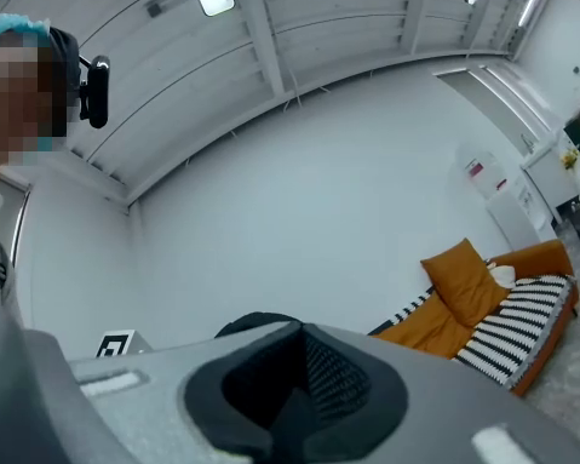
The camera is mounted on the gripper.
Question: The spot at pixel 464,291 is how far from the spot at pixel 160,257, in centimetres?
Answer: The distance is about 244.2 centimetres.

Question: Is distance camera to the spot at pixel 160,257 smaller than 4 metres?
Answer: yes

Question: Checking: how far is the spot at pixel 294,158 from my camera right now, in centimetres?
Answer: 157.8 centimetres.

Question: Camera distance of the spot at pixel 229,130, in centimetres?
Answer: 167.3 centimetres from the camera.

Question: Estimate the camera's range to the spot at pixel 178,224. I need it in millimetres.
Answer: Its depth is about 1618 millimetres.

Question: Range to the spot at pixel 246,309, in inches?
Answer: About 50.0 inches.

